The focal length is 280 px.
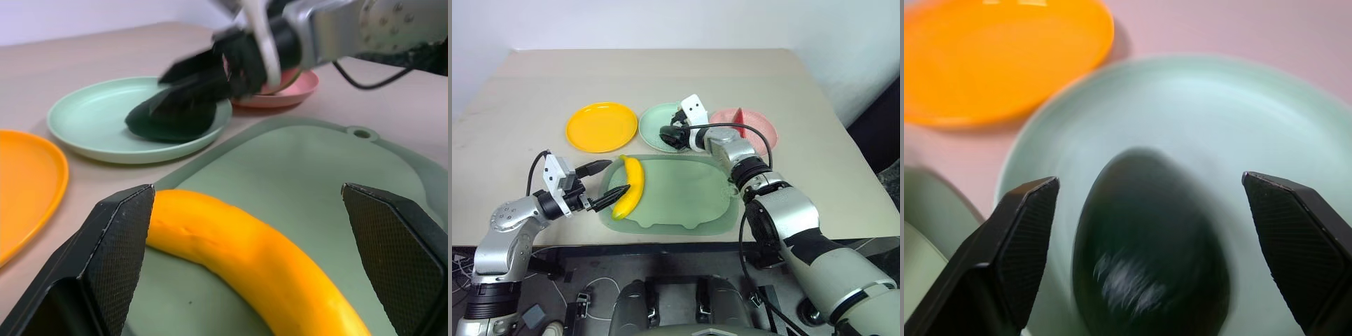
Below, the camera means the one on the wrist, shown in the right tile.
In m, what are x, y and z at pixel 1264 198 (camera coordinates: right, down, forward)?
(0.045, 0.010, 0.089)

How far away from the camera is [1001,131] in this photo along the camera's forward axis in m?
0.17

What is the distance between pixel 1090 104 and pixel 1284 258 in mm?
136

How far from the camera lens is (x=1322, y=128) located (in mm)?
167

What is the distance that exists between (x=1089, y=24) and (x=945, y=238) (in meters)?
0.21

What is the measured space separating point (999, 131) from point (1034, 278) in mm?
124

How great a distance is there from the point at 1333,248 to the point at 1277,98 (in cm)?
14.9

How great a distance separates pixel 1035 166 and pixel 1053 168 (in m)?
0.01

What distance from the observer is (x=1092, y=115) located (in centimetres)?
17.3

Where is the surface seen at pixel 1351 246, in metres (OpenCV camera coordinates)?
(0.049, 0.017, 0.059)

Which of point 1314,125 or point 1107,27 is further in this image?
point 1107,27

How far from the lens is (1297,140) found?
0.17 m

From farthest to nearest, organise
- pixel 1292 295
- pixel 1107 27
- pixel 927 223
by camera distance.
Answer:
pixel 1107 27
pixel 927 223
pixel 1292 295

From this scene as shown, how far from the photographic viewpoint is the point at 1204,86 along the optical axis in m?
0.19

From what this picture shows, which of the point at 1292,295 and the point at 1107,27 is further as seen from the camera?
the point at 1107,27

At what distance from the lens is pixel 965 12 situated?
271 mm

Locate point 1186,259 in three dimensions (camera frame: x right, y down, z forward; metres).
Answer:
(0.020, 0.029, 0.088)

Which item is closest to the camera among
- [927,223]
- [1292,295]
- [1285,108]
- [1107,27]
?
[1292,295]

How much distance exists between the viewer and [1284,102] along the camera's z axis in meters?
0.18

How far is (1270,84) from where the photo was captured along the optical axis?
0.622 ft

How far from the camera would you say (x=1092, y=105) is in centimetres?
17.5

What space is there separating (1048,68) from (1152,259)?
0.18 meters

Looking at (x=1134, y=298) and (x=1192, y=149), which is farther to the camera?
(x=1192, y=149)
